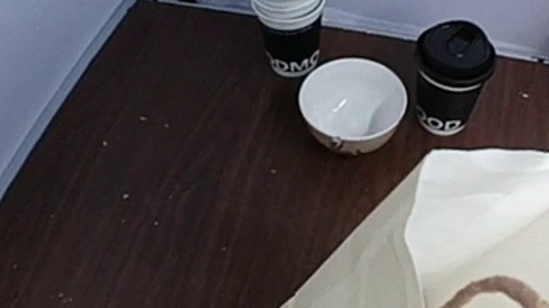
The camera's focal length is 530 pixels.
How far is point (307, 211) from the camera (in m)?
0.547
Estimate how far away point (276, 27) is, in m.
0.605
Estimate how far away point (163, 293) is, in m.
0.478
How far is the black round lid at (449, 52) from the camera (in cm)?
55.7
